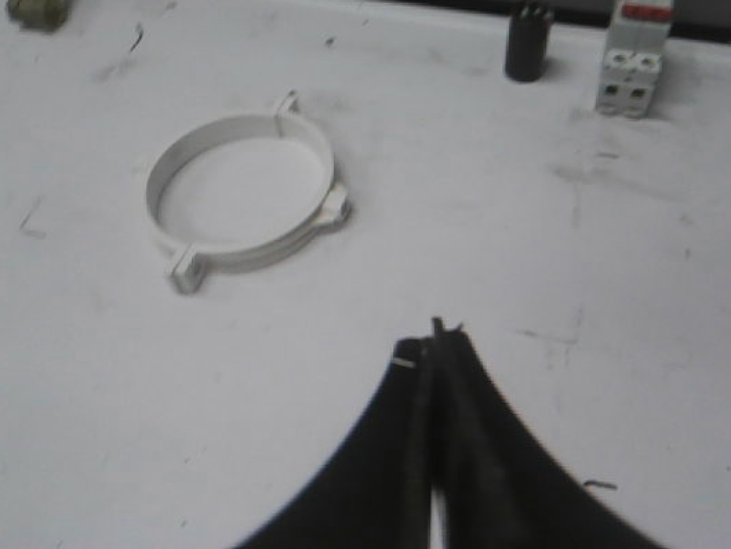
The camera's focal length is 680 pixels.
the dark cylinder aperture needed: 2.7 centimetres.
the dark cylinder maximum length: 5.6 centimetres.
